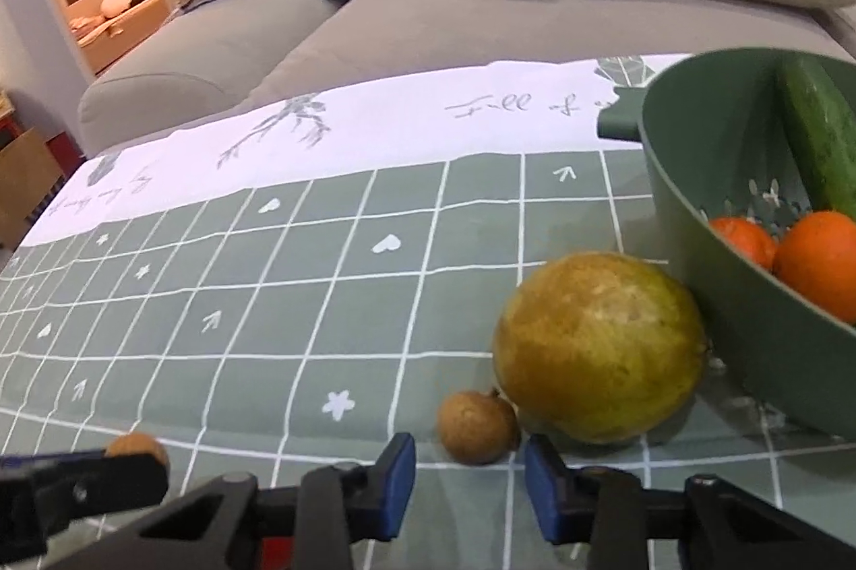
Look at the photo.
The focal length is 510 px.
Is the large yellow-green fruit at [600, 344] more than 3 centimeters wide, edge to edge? yes
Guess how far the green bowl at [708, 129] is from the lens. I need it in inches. 8.2 inches
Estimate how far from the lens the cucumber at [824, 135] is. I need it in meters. 0.165 meters
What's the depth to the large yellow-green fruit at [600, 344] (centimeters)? 13.6 centimeters
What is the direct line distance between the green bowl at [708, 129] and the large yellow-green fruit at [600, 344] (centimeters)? 14.6 centimeters
